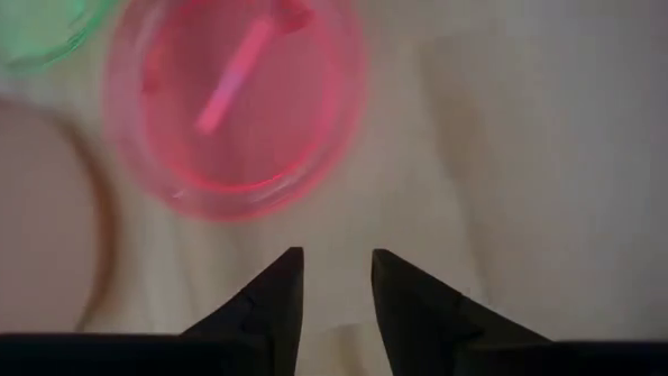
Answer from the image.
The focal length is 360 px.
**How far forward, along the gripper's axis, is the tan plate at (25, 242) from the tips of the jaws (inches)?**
Close to 5.0 in.

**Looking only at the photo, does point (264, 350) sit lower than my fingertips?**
Yes.

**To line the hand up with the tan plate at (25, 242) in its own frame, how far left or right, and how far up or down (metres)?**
The gripper should go 0.208 m to the left and 0.054 m down.

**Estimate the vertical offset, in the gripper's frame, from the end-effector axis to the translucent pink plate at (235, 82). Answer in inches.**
Shift 2.0 in up.

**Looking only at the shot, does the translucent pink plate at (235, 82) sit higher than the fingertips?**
Yes.

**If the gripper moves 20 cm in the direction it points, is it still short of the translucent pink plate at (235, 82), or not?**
no

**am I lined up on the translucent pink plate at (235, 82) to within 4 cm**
no

